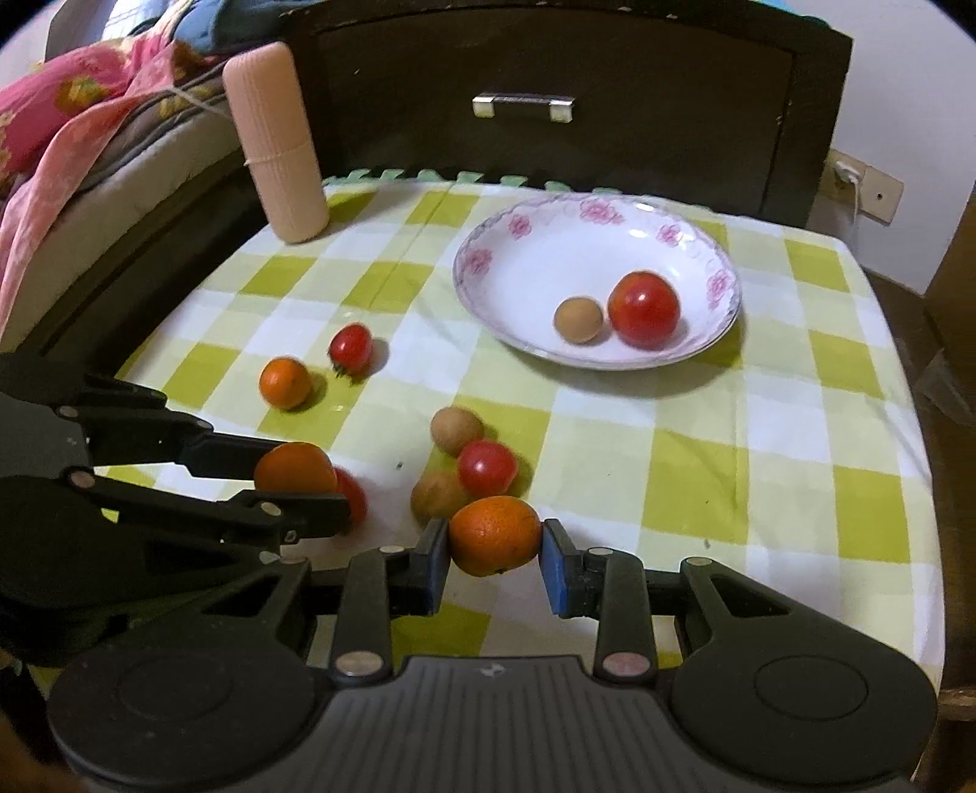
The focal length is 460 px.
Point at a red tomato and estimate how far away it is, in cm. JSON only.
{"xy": [644, 310], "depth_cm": 23.4}
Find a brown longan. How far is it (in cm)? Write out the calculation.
Pixel: (578, 319)
Edges: (553, 323), (603, 317)
Apparent span = sqrt((603 - 553)**2 + (323 - 317)**2) = 50 px
Physical span ~ 2.9 cm
Distance from the camera = focal length * physical span / apparent span = 460 * 2.9 / 50 = 26.7 cm
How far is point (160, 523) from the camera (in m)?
0.095
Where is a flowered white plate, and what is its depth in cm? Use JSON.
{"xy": [525, 275], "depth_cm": 30.5}
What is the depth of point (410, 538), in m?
0.213
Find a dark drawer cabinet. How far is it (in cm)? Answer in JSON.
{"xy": [523, 107], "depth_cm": 33.1}
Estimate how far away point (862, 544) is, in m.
0.177
